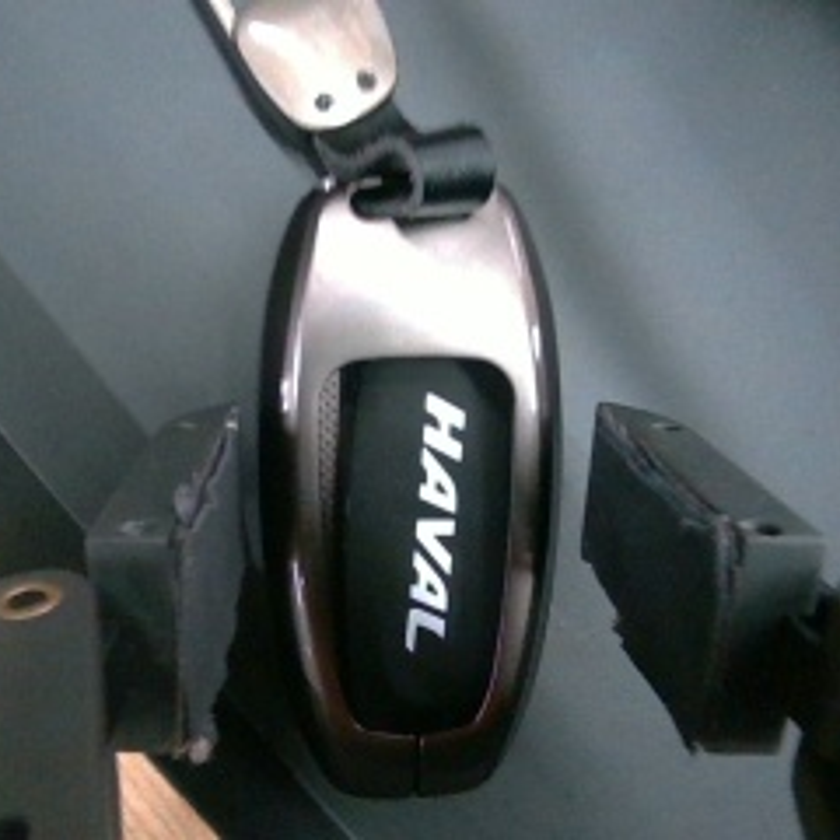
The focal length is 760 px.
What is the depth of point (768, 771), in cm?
12.5
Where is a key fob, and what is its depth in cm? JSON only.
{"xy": [411, 474], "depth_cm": 8.5}
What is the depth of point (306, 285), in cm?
8.6
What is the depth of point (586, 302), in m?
0.120
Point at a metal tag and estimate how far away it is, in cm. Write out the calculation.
Location: (313, 54)
Edges: (246, 66), (393, 66)
Size in pixels = 393 - 246 = 147 px
True size ≈ 2.2 cm
Distance = focal length · true size / size in pixels = 760 · 2.2 / 147 = 11.4 cm
